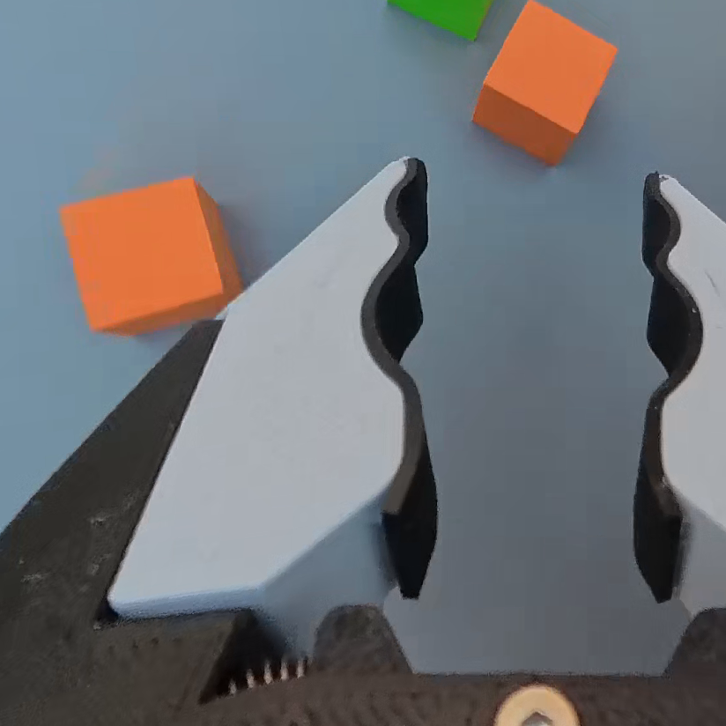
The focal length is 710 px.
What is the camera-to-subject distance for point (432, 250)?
0.181m

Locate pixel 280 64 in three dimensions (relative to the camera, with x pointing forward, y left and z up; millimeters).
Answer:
(182, 20, 77)

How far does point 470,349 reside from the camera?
7.10 inches

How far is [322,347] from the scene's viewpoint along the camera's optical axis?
9.5 cm

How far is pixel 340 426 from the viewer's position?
8.4cm

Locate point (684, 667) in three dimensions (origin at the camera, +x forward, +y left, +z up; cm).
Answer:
(5.9, -2.7, -2.5)

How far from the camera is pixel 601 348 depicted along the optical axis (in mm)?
179

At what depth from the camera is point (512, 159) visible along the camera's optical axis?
18.0 centimetres

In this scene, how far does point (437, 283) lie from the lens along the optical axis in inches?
7.12

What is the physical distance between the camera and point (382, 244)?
0.109 metres

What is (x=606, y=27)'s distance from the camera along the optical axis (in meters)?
0.180
